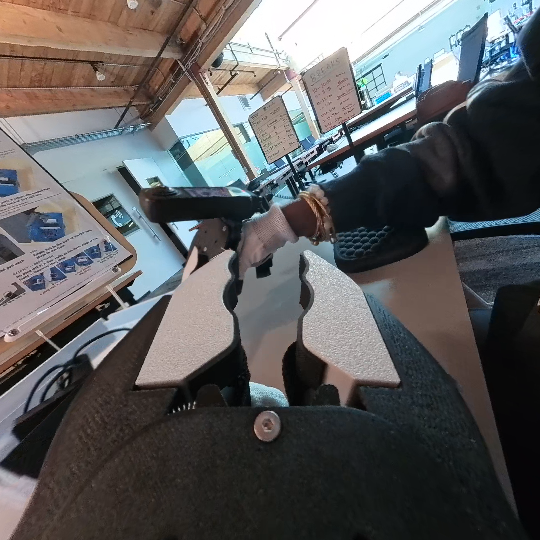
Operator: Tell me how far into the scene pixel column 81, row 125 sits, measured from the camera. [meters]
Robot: 4.128 m
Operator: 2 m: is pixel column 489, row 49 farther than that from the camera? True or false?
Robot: true
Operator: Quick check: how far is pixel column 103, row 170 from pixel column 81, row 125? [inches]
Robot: 31.0 in
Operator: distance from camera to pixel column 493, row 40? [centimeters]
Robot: 384.1 cm
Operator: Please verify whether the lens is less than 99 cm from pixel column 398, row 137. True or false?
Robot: false
